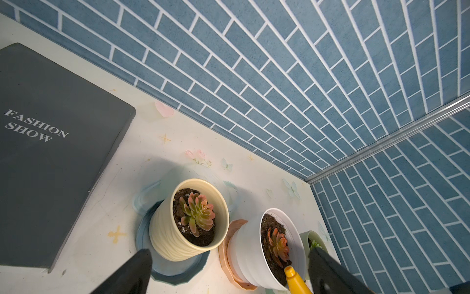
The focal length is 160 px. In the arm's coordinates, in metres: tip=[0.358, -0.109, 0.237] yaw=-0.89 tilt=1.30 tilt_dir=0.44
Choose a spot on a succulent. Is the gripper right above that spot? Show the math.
Succulent: pixel (196, 213)
Where the gripper would land: (121, 288)
Error right in the picture ~ 0.050 m
Error up in the picture ~ 0.082 m
Picture right, in the arm's axes = (cos(yaw), sin(yaw)) = (cos(-0.89), sin(-0.89)) = (0.629, -0.777)
Picture up, in the arm's axes = (-sin(yaw), cos(yaw)) = (0.777, 0.629)
Move = error right * picture right + error up * picture up = 0.050 * (0.629, -0.777) + 0.082 * (0.777, 0.629) = (0.095, 0.013) m
Goal = tip + move = (0.358, -0.109) + (0.095, 0.013) = (0.453, -0.096) m
Length of the move = sqrt(0.095**2 + 0.013**2) = 0.096 m
Lined up (within 0.02 m)? 0.096 >= 0.02, so no
